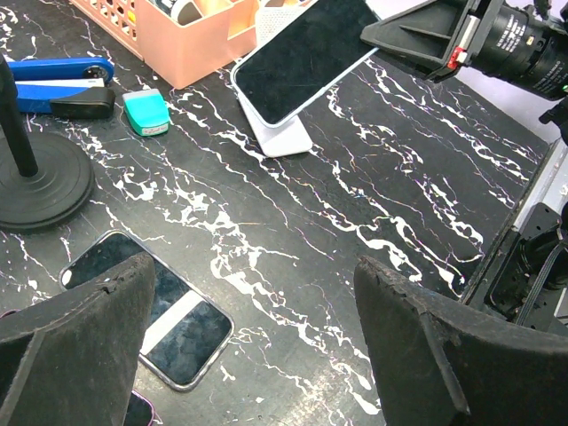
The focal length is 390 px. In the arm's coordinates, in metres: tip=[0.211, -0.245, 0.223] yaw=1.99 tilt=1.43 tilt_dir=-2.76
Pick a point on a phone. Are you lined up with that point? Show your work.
Phone: pixel (295, 66)
Going straight down, the gripper lands at: (199, 361)
Error right in the picture ≈ 0.062 m
Error up in the picture ≈ 0.258 m
Picture right, in the arm's axes = (cos(yaw), sin(yaw)) = (cos(1.99), sin(1.99)) = (-0.407, 0.913)
Picture up, in the arm's axes = (-sin(yaw), cos(yaw)) = (-0.913, -0.407)
Move = error right × picture right + error up × picture up = 0.062 × (-0.407, 0.913) + 0.258 × (-0.913, -0.407) = (-0.261, -0.048) m
New position = tip + move = (0.211, -0.245) + (-0.261, -0.048) = (-0.050, -0.293) m
Length of the move = √((-0.261)² + (-0.048)²) = 0.265 m
Lined up (within 0.02 m)? 0.265 ≥ 0.02, so no
